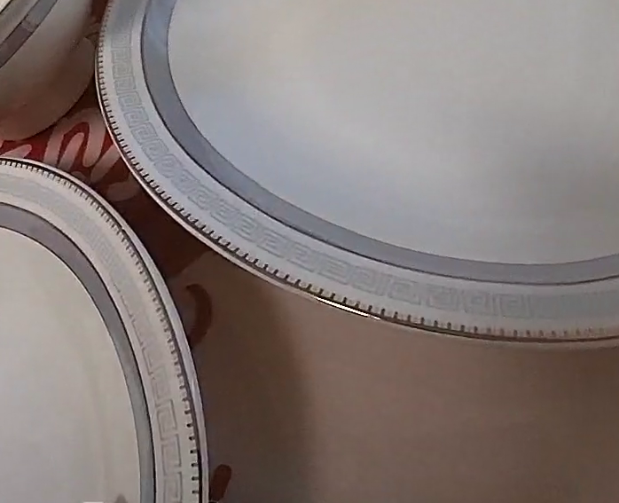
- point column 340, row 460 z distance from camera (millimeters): 136
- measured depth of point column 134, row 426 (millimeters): 107
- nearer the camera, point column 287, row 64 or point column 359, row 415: point column 359, row 415
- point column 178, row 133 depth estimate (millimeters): 160
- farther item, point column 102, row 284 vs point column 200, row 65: point column 200, row 65
